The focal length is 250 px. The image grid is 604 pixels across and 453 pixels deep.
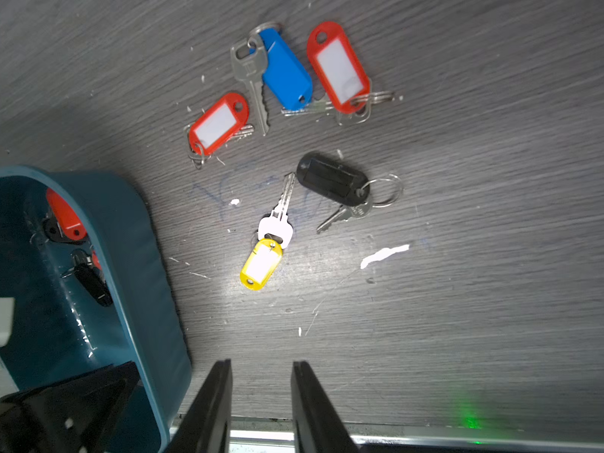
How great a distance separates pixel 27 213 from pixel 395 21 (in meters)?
0.325

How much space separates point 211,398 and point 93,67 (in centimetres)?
23.1

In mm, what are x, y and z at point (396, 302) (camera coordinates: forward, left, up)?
(197, -68, -52)

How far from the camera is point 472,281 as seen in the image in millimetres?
183

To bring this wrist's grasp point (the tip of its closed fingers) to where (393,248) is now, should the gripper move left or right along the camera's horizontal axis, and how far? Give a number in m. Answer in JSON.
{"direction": "right", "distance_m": 0.074}

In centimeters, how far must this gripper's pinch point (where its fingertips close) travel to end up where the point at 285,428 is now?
22.0

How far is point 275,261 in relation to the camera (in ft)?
0.641

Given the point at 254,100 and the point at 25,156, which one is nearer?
the point at 254,100

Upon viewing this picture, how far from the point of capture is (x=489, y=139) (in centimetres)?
15.6

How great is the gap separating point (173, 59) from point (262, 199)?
108 millimetres

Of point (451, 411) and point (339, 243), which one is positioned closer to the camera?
point (339, 243)

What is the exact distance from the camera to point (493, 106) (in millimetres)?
151

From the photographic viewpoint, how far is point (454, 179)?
0.542 feet

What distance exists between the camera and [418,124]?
15.8 cm

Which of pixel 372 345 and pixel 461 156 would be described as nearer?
pixel 461 156

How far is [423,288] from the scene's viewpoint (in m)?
0.190

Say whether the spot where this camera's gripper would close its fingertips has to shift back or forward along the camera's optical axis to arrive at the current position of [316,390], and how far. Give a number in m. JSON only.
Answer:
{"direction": "back", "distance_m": 0.018}

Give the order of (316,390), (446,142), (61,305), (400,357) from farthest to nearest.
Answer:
(61,305)
(400,357)
(446,142)
(316,390)

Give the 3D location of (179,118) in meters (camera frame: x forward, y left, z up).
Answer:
(0.176, 0.091, 0.074)

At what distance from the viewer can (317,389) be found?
76mm

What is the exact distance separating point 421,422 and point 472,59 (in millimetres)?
250

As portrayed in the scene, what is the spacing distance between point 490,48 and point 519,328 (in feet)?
0.532

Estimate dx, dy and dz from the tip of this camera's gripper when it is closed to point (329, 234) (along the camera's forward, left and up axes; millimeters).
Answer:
(93, -31, 46)

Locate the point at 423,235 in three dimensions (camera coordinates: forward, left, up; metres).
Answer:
(0.178, -0.078, -0.005)

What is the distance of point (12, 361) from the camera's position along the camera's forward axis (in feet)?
0.640

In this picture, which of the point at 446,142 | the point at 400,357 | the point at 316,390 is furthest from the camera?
the point at 400,357

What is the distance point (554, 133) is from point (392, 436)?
0.784 ft
